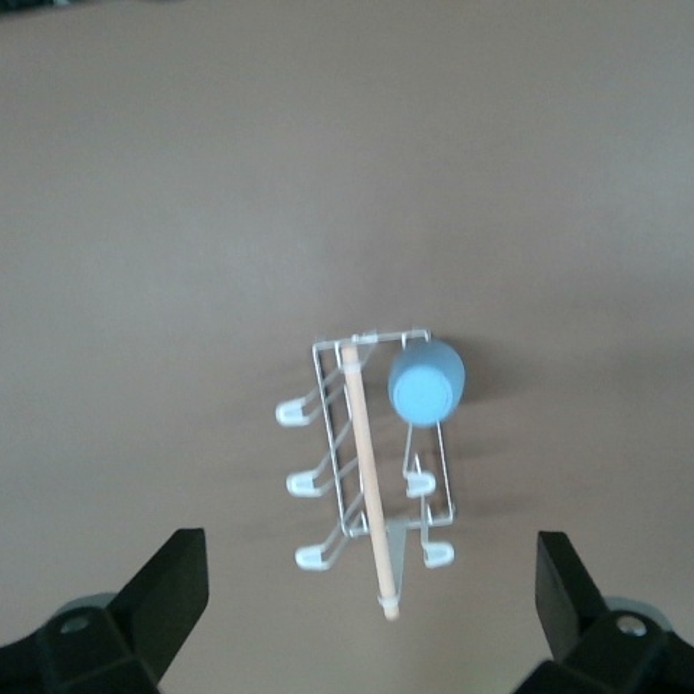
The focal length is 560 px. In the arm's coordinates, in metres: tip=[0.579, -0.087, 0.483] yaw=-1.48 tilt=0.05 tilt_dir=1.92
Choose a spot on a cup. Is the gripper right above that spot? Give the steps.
Cup: at (427, 378)
Going straight down, the gripper lands at: (413, 386)
Gap right in the image: about 0.012 m
Gap up in the image: about 0.008 m
Image right, in the arm's axes = (cos(yaw), sin(yaw)) = (cos(-1.48), sin(-1.48)) = (0.091, -0.996)
Image up, in the arm's axes = (-sin(yaw), cos(yaw)) = (0.996, 0.091)
Move = gap right * image right + gap up * image up = 0.012 * (0.091, -0.996) + 0.008 * (0.996, 0.091) = (0.009, -0.011) m
New position = tip + move = (0.579, -0.087) + (0.009, -0.011) = (0.588, -0.098) m
Length of the move = sqrt(0.009^2 + (-0.011)^2) = 0.014 m
Lined up (within 0.02 m)? 0.014 < 0.02, so yes
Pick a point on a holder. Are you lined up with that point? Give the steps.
Holder: at (367, 461)
Going straight down, the gripper lands at: (413, 386)
Gap right in the image: about -0.040 m
Gap up in the image: about -0.063 m
Image right, in the arm's axes = (cos(yaw), sin(yaw)) = (cos(-1.48), sin(-1.48)) = (0.091, -0.996)
Image up, in the arm's axes = (-sin(yaw), cos(yaw)) = (0.996, 0.091)
Move = gap right * image right + gap up * image up = -0.040 * (0.091, -0.996) + (-0.063) * (0.996, 0.091) = (-0.066, 0.034) m
New position = tip + move = (0.579, -0.087) + (-0.066, 0.034) = (0.513, -0.053) m
Length of the move = sqrt((-0.066)^2 + 0.034^2) = 0.074 m
Lined up (within 0.02 m)? 0.074 >= 0.02, so no
